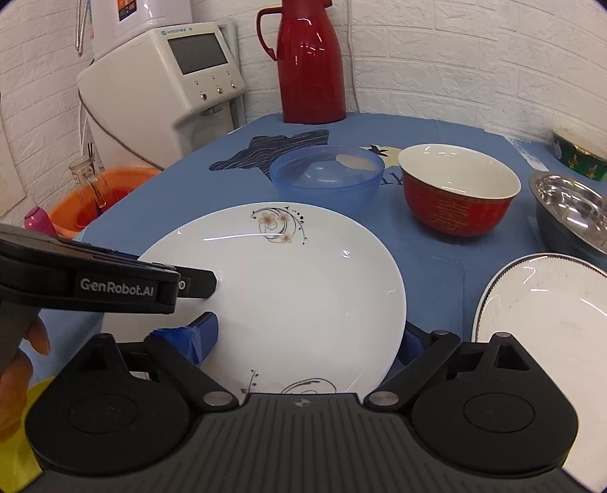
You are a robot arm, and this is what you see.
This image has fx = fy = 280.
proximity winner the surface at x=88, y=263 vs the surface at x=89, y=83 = the surface at x=88, y=263
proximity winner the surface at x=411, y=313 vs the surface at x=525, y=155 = the surface at x=411, y=313
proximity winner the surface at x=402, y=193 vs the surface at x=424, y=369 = the surface at x=424, y=369
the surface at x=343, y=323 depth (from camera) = 5.7 inches
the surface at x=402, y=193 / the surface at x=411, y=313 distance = 6.0 inches
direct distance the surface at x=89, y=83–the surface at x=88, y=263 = 32.1 inches
